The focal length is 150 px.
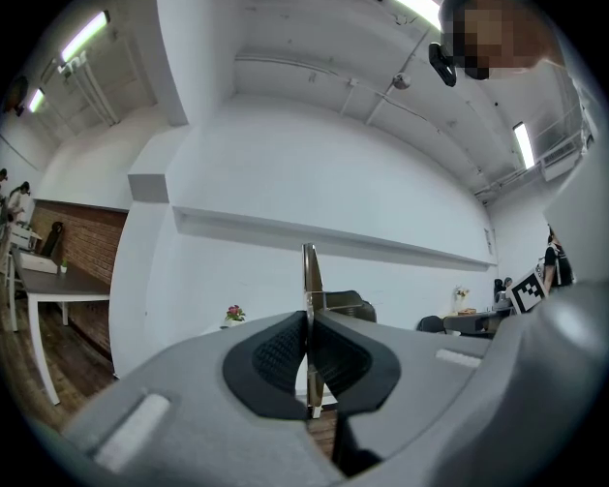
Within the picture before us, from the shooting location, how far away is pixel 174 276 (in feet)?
2.777

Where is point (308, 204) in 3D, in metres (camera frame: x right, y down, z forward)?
(0.027, -0.275, 1.012)

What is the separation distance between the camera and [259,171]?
1.001 metres

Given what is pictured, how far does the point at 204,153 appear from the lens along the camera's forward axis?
0.947 meters

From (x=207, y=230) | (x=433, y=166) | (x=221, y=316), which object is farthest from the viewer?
(x=433, y=166)

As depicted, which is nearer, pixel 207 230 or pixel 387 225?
pixel 207 230

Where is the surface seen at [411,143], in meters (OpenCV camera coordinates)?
(1.627, -1.524, 1.663)

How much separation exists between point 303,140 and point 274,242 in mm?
973

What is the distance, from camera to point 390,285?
1.189 m

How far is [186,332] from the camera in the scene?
773mm

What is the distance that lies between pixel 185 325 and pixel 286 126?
6.228ft

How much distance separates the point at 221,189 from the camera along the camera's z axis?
2.972 ft

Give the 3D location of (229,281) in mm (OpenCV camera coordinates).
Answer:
(-515, 263, 934)

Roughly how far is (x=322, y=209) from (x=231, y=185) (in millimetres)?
673

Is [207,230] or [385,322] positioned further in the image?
[385,322]

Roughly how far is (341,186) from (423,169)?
5.078ft

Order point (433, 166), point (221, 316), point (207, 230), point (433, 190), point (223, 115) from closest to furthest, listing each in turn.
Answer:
point (221, 316) → point (207, 230) → point (223, 115) → point (433, 190) → point (433, 166)

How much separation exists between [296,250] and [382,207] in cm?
83.3

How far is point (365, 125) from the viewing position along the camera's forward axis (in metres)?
1.519

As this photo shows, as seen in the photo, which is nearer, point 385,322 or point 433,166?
point 385,322

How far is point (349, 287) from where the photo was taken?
110.3 cm

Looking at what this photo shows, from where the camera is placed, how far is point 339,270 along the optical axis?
1118mm

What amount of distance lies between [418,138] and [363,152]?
124.2cm
